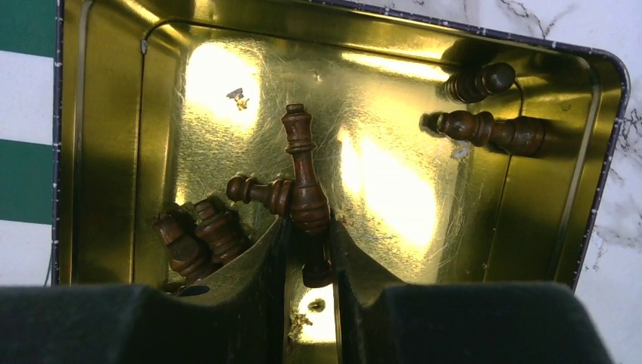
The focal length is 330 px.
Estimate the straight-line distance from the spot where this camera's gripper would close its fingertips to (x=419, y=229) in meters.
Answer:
0.054

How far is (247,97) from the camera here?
0.474 feet

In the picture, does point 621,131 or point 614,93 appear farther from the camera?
point 621,131

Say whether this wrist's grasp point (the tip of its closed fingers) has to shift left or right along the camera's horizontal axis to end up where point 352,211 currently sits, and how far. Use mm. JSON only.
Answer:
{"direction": "right", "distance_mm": 19}

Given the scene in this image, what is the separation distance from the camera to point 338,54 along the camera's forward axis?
0.143 metres

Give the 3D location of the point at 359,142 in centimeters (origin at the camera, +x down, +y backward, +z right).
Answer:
(-1.9, -15.1, 1.7)

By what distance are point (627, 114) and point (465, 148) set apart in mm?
84

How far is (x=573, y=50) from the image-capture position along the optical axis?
99 millimetres

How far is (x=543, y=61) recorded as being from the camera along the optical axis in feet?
0.363

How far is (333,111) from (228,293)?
100 millimetres

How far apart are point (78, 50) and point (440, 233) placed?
0.520ft

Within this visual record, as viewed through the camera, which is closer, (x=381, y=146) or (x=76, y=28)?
(x=76, y=28)

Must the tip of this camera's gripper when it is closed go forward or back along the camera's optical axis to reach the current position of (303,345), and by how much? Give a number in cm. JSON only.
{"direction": "forward", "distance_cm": 1.8}

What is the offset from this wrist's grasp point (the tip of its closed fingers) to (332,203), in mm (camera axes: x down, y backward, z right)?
(-10, -6, 10)

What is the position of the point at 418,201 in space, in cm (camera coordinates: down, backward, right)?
(0.8, -15.8, 4.6)

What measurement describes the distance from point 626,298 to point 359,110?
0.179 m

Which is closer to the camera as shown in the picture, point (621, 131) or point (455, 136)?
point (455, 136)

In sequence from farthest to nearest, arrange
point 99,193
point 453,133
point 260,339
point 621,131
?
point 621,131
point 453,133
point 99,193
point 260,339

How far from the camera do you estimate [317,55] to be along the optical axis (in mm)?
143

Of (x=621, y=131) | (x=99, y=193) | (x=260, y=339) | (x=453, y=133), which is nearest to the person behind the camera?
(x=260, y=339)

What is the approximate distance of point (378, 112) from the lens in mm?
150

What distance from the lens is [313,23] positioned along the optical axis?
112mm

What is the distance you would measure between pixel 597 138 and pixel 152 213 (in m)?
0.174

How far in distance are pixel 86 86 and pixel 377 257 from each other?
0.440 feet

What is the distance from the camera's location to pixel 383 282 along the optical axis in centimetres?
7.7

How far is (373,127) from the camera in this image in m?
0.151

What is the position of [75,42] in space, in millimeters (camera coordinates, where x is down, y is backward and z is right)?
(-40, -93, -71)
